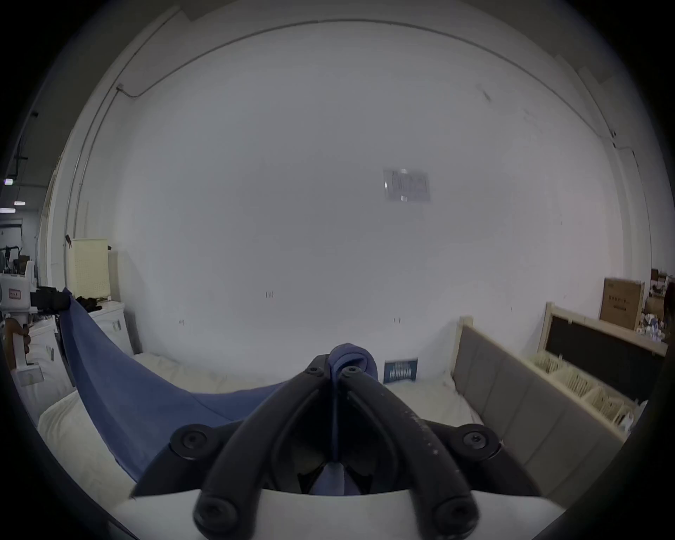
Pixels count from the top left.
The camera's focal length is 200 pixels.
[request] distance from camera to the spot at pixel x=372, y=254?
(A) 89.2 cm
(B) 319.6 cm
(C) 168.9 cm
[reply] A
[request] How far from the spot at pixel x=434, y=375 is the spot at pixel x=224, y=188?
(A) 150.2 cm
(B) 81.8 cm
[reply] A
[request] Need depth of the spot at pixel x=237, y=271 from the camera.
(A) 50.5 cm
(B) 311.0 cm
(C) 92.5 cm
(D) 169.6 cm
[reply] C
[request] Find the depth of the spot at pixel x=224, y=188.
(A) 62.3 cm
(B) 89.6 cm
[reply] B
[request] distance from camera to the spot at pixel x=319, y=319?
(A) 43.6 cm
(B) 92.2 cm
[reply] B
